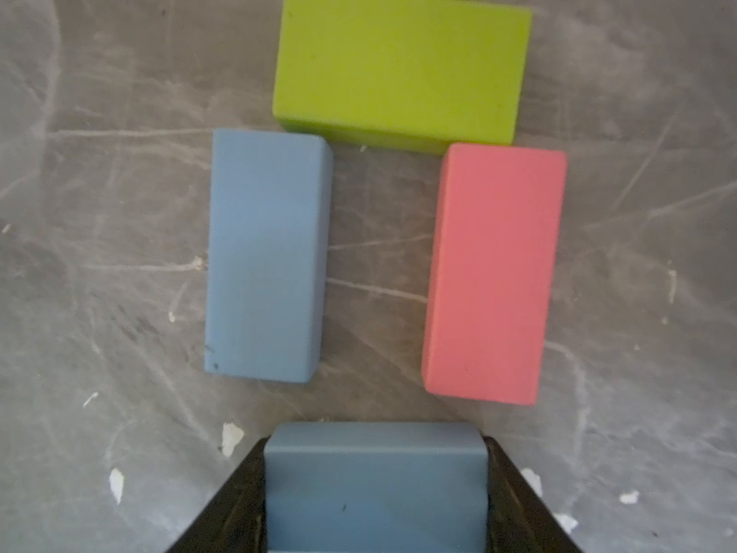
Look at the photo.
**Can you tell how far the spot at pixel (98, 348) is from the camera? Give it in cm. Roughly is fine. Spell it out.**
Nine centimetres.

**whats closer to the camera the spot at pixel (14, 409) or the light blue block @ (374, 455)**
The light blue block @ (374, 455).

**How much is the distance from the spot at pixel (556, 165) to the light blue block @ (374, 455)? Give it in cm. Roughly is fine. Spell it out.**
Eight centimetres.

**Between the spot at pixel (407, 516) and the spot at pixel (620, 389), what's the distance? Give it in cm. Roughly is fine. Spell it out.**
Seven centimetres.

